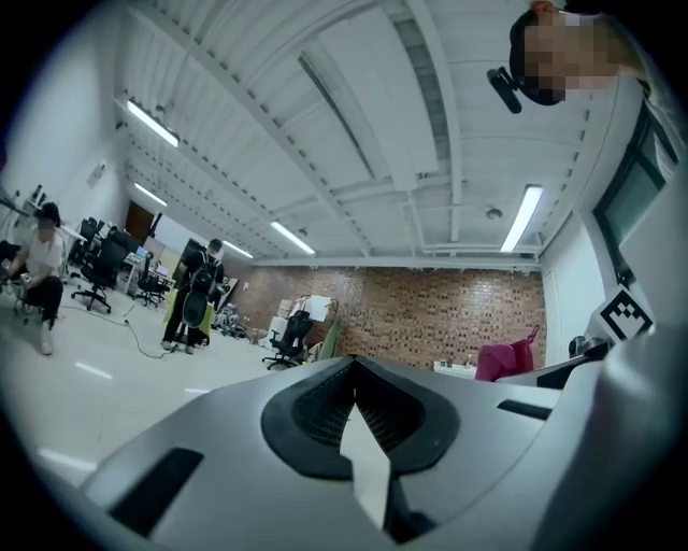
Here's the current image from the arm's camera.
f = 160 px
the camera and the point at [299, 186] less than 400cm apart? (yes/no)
Yes.
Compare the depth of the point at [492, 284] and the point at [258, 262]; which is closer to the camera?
The point at [492, 284].
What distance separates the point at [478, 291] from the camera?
233cm.
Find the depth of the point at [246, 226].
414cm.
